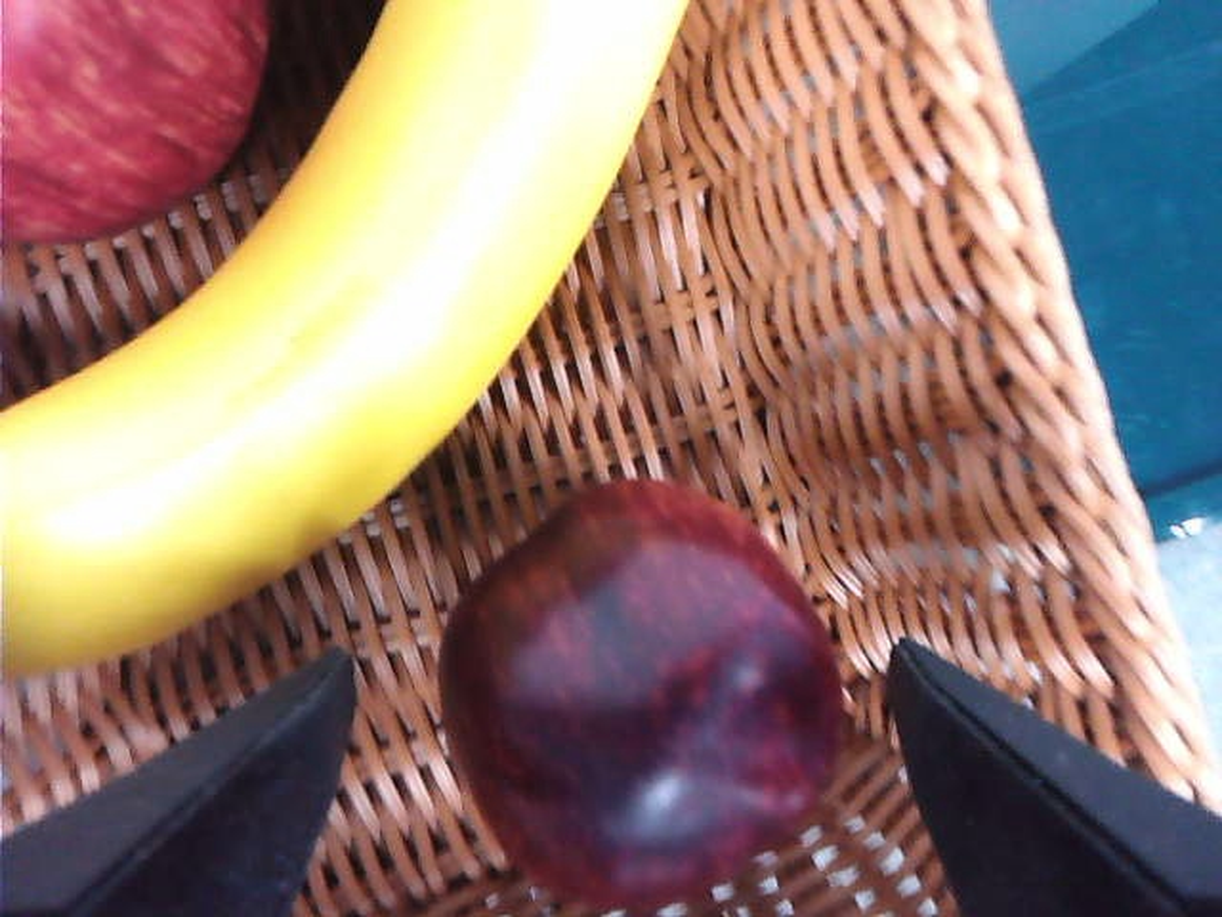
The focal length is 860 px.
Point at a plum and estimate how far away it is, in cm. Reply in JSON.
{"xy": [638, 698], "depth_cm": 11.1}
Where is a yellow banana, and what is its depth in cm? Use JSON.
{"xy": [327, 362], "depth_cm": 12.5}
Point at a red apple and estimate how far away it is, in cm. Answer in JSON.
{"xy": [113, 106], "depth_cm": 11.4}
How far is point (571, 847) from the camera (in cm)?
11.2
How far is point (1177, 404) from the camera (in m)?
0.194
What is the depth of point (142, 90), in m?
0.116
